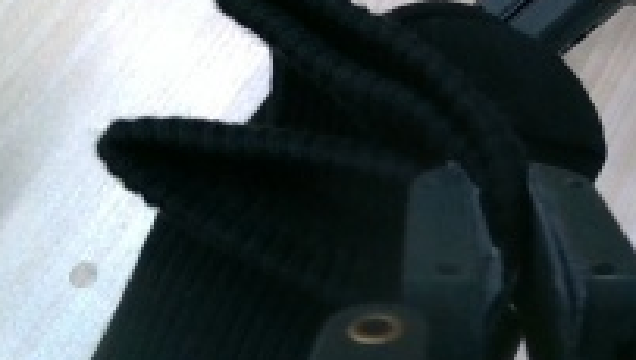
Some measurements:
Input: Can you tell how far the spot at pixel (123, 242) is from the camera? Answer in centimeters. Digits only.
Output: 18.2
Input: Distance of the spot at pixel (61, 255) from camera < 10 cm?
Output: No.
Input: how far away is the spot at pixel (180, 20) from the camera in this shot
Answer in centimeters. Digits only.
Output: 19.9
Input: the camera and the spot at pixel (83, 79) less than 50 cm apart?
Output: Yes.
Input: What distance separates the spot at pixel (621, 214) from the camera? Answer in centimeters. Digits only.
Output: 19.6
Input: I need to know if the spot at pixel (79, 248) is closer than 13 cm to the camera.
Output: No.
